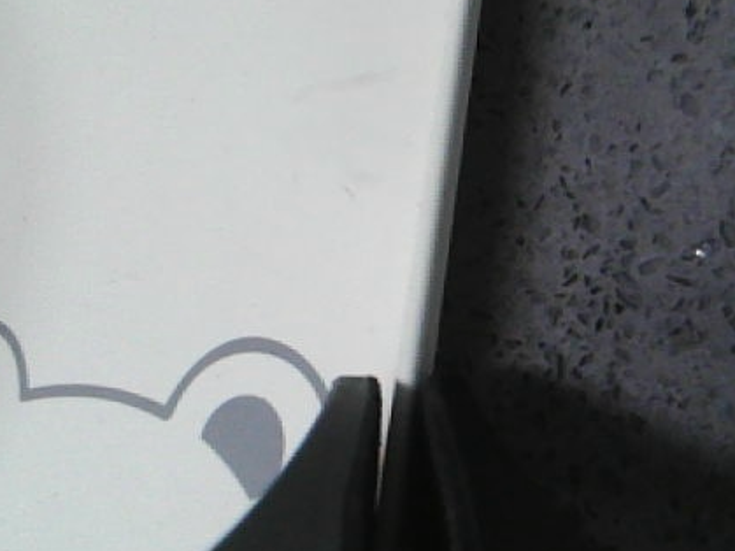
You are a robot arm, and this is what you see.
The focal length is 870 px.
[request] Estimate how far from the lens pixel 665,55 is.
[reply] 13.6 centimeters
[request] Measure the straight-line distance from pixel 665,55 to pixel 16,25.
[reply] 15.0 centimeters
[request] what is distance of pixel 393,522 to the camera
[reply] 11.4 centimeters
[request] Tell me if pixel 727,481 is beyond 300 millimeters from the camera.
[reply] no
